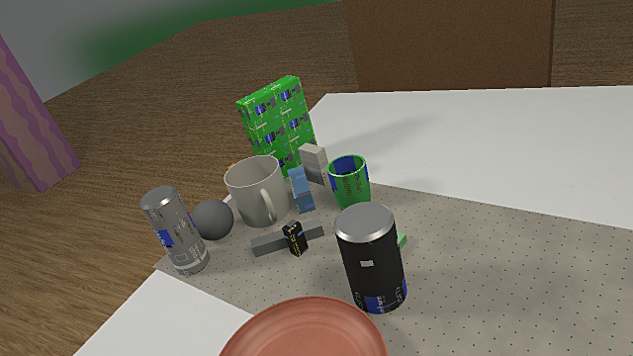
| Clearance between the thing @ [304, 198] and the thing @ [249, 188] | 8mm |
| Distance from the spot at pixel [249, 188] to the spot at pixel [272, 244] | 92mm |
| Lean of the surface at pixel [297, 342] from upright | 90 degrees |
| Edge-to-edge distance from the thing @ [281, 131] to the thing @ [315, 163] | 43mm |
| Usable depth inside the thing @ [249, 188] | 83mm |
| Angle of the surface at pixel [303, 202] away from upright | 0 degrees |
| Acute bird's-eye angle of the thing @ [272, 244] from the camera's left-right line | 12 degrees |
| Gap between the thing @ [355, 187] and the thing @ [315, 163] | 50mm |
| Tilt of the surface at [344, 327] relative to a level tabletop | 23 degrees |
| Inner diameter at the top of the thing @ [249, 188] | 88mm |
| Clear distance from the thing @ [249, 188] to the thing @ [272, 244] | 19mm |
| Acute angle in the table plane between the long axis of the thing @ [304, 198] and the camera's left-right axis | 80 degrees |
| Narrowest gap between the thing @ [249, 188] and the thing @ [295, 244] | 45mm |
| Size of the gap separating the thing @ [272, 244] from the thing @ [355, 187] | 43mm |
